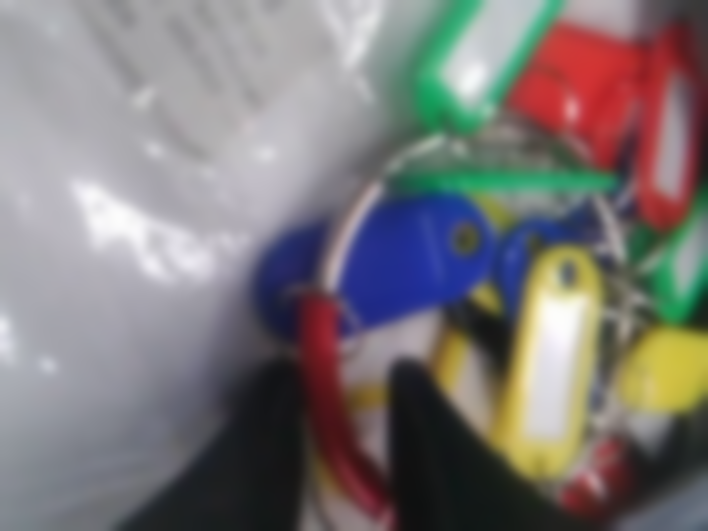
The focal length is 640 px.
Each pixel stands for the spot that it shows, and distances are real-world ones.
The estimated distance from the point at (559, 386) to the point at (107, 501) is 3 in.
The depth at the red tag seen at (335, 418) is 4 in.
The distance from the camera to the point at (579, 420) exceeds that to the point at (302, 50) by 1 in.
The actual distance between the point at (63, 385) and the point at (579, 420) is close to 4 in.
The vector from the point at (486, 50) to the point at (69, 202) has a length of 3 in.
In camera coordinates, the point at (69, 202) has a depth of 4 in.
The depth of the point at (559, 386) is 5 in.
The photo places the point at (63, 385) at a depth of 4 in.
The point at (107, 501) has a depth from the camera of 4 in.
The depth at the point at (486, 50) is 4 in.
